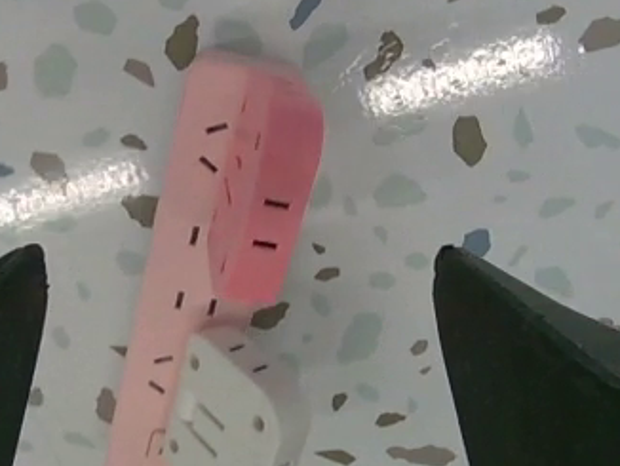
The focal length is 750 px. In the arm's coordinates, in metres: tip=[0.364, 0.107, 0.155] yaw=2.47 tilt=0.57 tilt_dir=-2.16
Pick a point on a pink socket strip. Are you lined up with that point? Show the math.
Pink socket strip: pixel (250, 128)
Where the gripper would land: (252, 173)
Offset right in the image ≈ -0.002 m
Offset up in the image ≈ 0.007 m
Image right, in the arm's axes = (cos(yaw), sin(yaw)) = (cos(2.47), sin(2.47)) = (-0.783, 0.622)
Image up, in the arm's axes = (-sin(yaw), cos(yaw)) = (-0.622, -0.783)
Move = offset right * image right + offset up * image up = -0.002 * (-0.783, 0.622) + 0.007 * (-0.622, -0.783) = (-0.003, -0.007) m
New position = tip + move = (0.364, 0.107) + (-0.003, -0.007) = (0.361, 0.100) m
Distance to move = sqrt((-0.003)^2 + (-0.007)^2) = 0.008 m
Lined up (within 0.02 m)? 0.008 < 0.02, so yes
